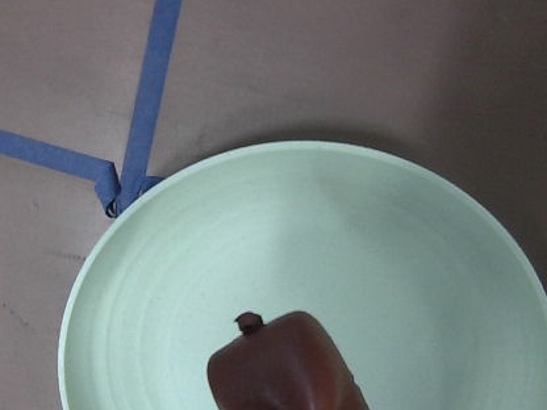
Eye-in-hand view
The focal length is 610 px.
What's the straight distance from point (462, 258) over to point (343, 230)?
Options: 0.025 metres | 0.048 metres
0.048 metres
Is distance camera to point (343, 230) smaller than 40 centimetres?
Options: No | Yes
Yes
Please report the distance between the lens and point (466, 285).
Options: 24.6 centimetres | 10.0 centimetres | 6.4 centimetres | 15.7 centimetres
24.6 centimetres
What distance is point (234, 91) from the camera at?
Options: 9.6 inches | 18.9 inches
9.6 inches
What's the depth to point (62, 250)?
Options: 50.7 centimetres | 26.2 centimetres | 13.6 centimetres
26.2 centimetres
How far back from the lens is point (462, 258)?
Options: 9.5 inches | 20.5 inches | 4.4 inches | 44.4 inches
9.5 inches
